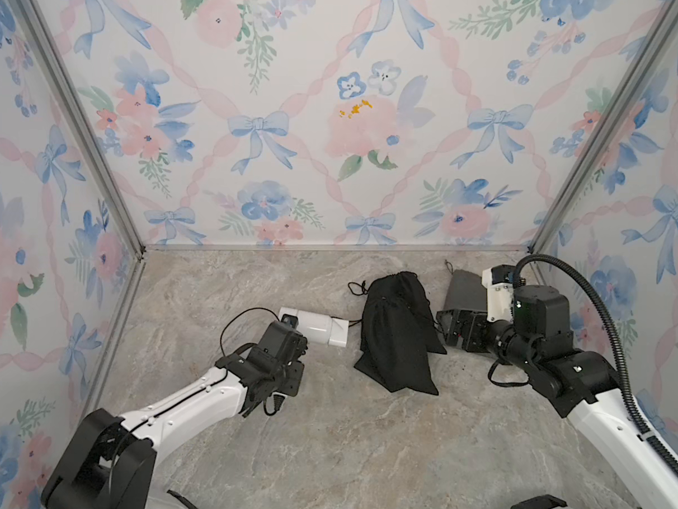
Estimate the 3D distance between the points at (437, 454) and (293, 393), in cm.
33.2
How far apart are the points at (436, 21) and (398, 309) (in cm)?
58.1
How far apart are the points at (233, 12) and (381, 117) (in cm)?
37.2
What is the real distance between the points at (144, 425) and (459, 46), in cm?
89.3
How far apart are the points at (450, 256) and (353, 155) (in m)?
0.42
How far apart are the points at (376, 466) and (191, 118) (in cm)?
86.3
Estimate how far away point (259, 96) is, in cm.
92.1
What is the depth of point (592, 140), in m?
0.98
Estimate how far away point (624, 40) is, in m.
0.83
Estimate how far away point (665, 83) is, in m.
0.81
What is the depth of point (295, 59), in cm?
87.4
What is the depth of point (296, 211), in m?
1.17
